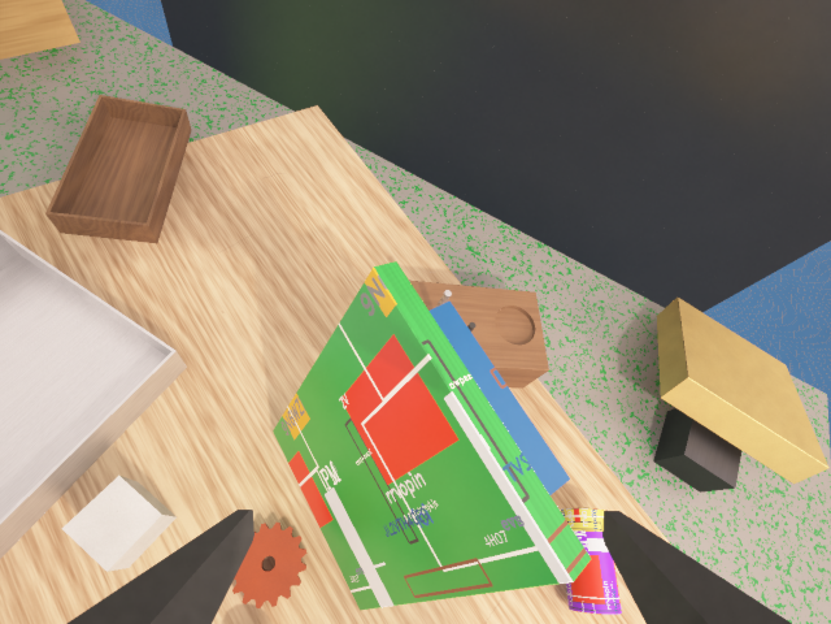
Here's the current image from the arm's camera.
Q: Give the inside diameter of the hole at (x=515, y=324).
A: 3.4 centimeters.
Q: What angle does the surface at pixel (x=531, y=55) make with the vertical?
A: 0 deg.
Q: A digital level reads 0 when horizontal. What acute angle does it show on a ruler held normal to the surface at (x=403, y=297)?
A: 74 deg.
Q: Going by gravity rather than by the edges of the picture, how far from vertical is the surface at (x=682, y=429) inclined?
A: 0 deg.
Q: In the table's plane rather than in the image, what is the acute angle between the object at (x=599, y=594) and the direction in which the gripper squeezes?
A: 88 deg.
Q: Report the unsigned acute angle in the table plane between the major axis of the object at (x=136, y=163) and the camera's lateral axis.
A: 89 deg.
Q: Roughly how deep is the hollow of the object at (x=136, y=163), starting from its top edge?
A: 2.1 centimeters.
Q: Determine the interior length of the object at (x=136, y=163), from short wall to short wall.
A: 12.5 centimeters.
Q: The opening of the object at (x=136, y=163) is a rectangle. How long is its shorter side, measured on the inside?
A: 6.4 centimeters.
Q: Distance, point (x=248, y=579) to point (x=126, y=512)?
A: 7.9 centimeters.
